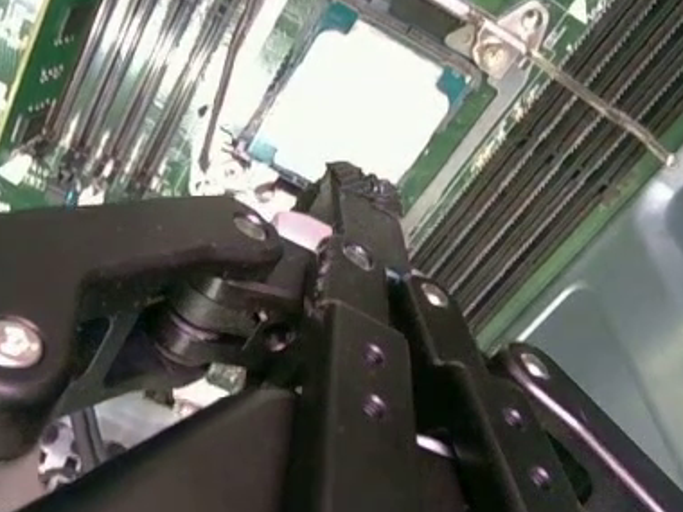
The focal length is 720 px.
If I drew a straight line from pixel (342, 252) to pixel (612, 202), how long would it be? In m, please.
approx. 0.135 metres
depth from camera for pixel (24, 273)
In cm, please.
approx. 7.6 centimetres
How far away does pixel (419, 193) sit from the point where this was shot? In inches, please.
approx. 8.9 inches
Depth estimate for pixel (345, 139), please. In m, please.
approx. 0.209 metres
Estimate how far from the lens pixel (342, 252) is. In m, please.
approx. 0.124 metres
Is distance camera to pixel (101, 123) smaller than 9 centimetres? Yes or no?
no
